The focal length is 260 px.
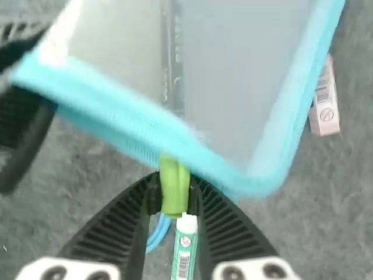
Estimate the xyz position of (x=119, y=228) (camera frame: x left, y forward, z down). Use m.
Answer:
(0.026, 0.094, 0.032)

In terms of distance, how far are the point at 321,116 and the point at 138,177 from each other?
0.515 feet

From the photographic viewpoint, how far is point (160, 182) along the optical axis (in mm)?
126

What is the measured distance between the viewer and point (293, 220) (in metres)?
0.235

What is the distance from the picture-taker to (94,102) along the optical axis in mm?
125

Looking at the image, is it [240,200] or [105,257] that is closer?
[105,257]

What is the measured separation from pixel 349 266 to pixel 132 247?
0.801ft

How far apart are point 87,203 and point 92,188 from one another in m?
0.015

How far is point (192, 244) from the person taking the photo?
0.217 meters

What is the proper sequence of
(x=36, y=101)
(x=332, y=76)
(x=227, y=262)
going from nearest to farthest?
(x=227, y=262) < (x=36, y=101) < (x=332, y=76)

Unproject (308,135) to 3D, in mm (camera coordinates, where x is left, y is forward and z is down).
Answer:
(-98, 223, -4)

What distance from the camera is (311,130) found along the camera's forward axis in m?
0.222

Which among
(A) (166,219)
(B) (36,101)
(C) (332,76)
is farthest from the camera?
(A) (166,219)

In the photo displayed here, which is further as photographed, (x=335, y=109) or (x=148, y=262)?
(x=148, y=262)

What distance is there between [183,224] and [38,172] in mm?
130

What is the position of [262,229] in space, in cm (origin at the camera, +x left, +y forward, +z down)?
(-6.3, 23.6, 8.1)

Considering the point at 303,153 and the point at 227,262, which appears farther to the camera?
the point at 303,153

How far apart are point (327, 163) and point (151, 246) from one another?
17.1 cm

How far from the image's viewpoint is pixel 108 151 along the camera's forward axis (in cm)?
22.1

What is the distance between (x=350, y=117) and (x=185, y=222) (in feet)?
0.538

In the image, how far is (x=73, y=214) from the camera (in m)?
0.231

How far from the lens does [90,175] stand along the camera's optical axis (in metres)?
0.225

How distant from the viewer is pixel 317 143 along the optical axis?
0.737ft
